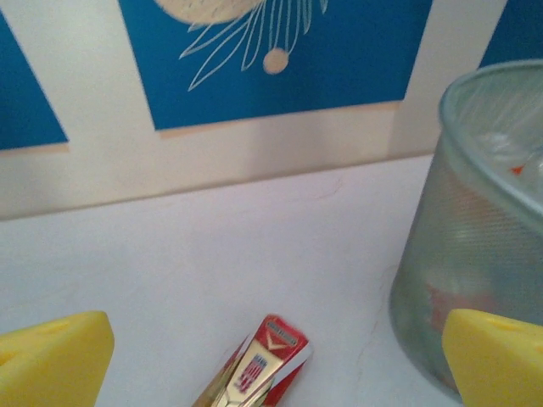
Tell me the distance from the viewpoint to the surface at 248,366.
about 32.5 cm
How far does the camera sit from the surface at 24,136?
about 46.8 cm
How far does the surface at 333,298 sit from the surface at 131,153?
about 37.5 cm
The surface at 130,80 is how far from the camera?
about 44.8 cm
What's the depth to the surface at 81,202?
about 56.7 cm
